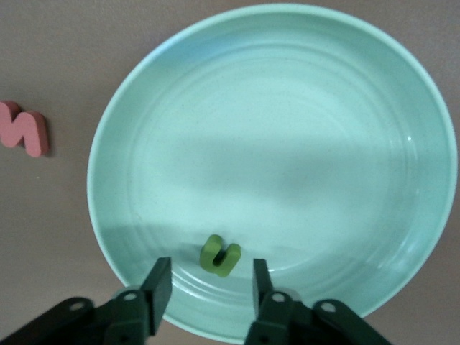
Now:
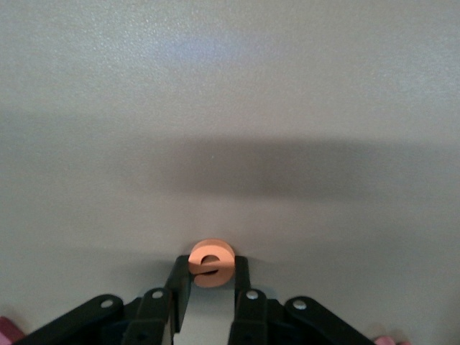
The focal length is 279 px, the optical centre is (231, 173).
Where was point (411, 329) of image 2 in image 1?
[29, 90]
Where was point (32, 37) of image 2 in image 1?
out of view
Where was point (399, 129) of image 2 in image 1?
out of view
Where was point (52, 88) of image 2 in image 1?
out of view
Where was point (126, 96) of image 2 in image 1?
out of view
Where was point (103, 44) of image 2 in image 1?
out of view
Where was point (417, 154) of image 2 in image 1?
out of view
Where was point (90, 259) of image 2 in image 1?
out of view
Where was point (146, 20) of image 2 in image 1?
out of view
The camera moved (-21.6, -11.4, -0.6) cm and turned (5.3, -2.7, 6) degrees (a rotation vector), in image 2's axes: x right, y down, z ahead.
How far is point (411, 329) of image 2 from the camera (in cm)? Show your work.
In image 1: (29, 90)
Lens distortion: small
Without the rotation = (29, 90) rotated by (-5.3, 2.7, -6) degrees = (46, 139)
Disparity in x = 46 - 411 = -365 px
Pixels from centre = 46 - 231 = -185 px
Depth = (focal length · move right - pixels from centre · move ahead) / disparity = (279 · (-21.6) - (-185) · (-0.6)) / (-365) = (-6026.4 - 111) / (-365) = -6137.4 / (-365) = 16.8 cm
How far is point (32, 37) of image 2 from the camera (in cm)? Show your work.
In image 1: out of view, so can't triangulate
Depth by eye ≈ 12.8 cm
